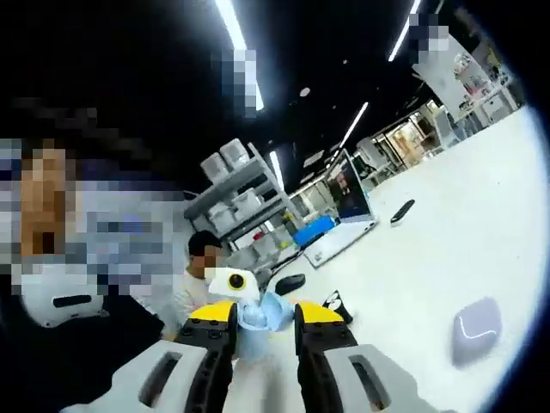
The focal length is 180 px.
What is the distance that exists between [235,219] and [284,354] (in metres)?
2.16

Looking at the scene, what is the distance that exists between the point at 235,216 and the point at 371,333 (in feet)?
7.44

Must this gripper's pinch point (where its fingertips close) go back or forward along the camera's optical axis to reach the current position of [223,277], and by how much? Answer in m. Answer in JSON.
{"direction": "forward", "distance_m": 0.121}

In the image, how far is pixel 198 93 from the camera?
1.83m

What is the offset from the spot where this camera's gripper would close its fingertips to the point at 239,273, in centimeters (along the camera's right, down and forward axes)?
(-5.4, 2.8, 13.0)

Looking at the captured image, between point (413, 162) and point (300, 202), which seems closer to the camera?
point (413, 162)

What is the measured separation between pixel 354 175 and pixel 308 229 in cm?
60.2

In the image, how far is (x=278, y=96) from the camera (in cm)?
251.2

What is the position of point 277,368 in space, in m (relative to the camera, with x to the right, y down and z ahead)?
(0.012, 0.205, 0.182)

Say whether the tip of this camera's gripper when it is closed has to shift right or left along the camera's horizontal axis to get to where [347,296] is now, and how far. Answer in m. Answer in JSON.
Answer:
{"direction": "right", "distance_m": 0.125}

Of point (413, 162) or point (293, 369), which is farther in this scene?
point (413, 162)

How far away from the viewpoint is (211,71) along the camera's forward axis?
1601 millimetres

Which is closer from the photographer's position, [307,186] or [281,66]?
[281,66]

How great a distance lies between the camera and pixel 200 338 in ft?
0.21

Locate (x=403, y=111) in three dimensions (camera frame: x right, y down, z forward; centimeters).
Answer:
(414.5, -324.5, 367.0)

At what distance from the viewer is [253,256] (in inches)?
88.87

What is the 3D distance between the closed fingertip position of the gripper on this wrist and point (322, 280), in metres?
0.32

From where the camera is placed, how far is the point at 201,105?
80.55 inches

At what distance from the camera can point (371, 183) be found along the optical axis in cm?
449.9

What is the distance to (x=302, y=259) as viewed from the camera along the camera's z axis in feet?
2.45

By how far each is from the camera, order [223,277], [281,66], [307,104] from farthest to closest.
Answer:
[307,104] → [281,66] → [223,277]

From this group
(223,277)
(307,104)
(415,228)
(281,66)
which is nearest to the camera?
(223,277)

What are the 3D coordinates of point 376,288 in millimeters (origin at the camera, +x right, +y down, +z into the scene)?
(169, 111, 230)

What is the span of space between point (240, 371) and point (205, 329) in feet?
0.76

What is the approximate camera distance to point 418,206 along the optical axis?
365 millimetres

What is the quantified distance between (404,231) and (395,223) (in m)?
0.06

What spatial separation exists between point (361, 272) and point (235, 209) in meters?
2.16
